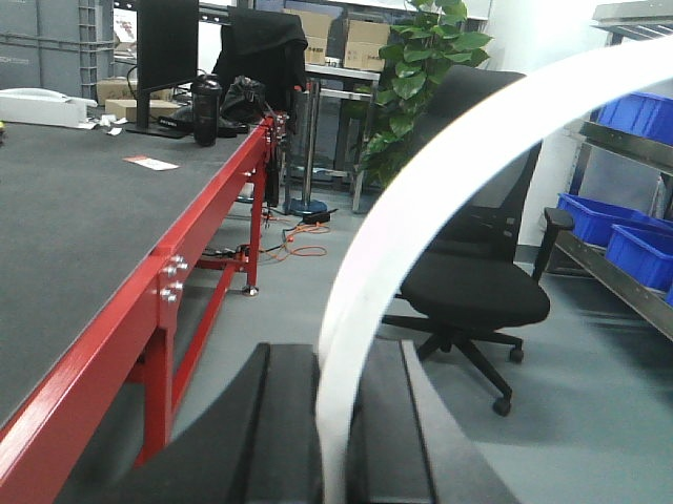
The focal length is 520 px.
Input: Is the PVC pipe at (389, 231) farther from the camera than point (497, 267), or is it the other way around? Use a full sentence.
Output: As for the PVC pipe at (389, 231) and point (497, 267), the farther away is point (497, 267).
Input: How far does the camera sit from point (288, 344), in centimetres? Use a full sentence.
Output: The distance from the camera to point (288, 344) is 10.2 centimetres.
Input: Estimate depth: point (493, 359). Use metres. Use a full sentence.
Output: The camera sees point (493, 359) at a depth of 2.198 metres.
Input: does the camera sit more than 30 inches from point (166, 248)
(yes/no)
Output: yes
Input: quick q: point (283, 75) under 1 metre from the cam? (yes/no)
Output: no
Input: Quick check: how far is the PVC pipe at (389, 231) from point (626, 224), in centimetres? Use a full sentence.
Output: The direct distance between the PVC pipe at (389, 231) and point (626, 224) works out to 287.1 centimetres.
